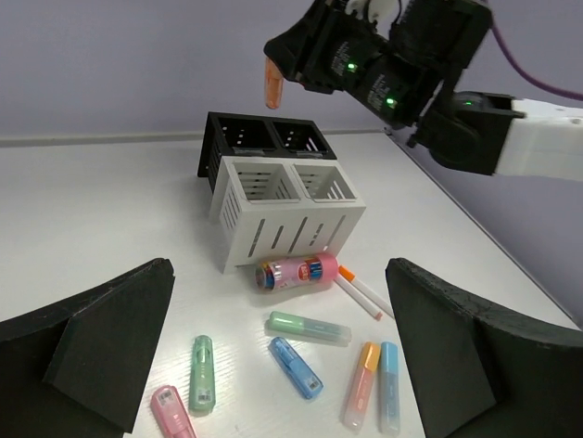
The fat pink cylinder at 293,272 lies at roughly 51 cm from the camera.
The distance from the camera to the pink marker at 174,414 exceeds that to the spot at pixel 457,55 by 8 cm.
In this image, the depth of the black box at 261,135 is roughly 59 cm.
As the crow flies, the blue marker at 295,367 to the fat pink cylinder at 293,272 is 13 cm.
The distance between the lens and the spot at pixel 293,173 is 52 cm.
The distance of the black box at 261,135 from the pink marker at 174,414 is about 41 cm.
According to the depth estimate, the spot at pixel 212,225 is 57 cm from the camera.
